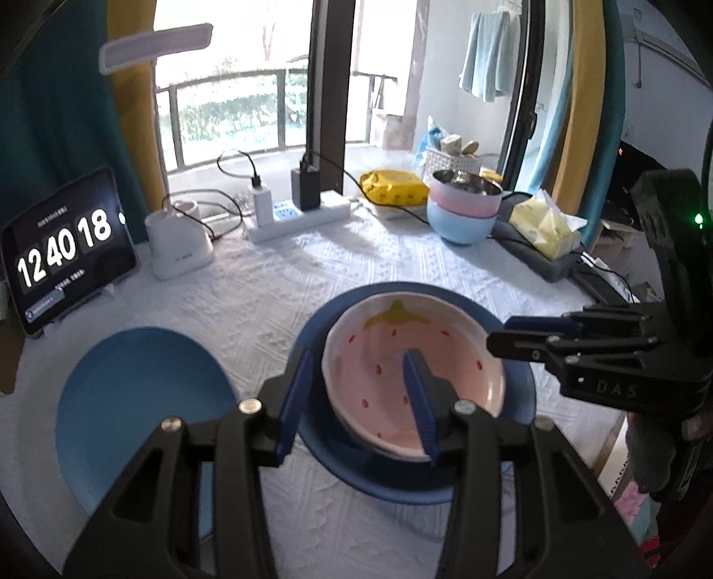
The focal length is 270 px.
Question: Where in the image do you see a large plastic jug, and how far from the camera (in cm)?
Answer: not visible

Question: Could you estimate how far the spot at pixel (239, 379) is from the camera?
Answer: 23.2 centimeters

Question: If I'm looking through this camera, how far away is the spot at pixel (442, 291)?
Answer: 21.9 centimeters

